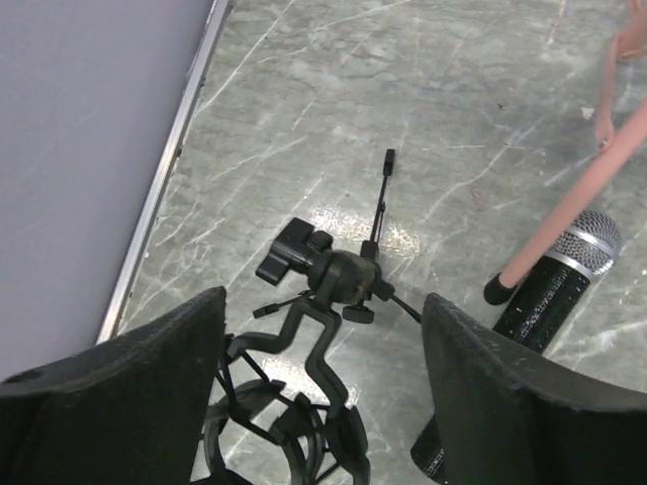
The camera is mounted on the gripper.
Which is farther from the spot the photo was taken from, the spot at pixel <578, 97> or the spot at pixel <479, 361>?

the spot at pixel <578, 97>

What distance is the spot at pixel <171, 110> from the camera at? Round it.

43 cm

Distance from camera to the spot at pixel <552, 139> minus distance to the spot at pixel <472, 384>: what is it? Round it.

26 cm

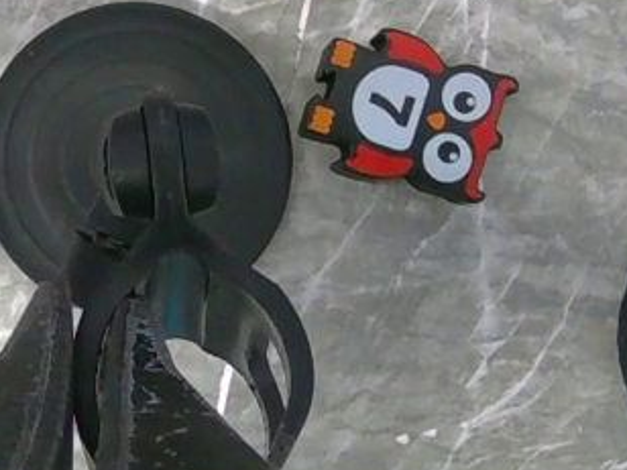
What distance is the spot at pixel <534, 253> from the camera at? Round it.

35 cm

Distance from camera to the spot at pixel <112, 88> minus distance to the spot at pixel <194, 167>: what is it? Round it.

15 cm

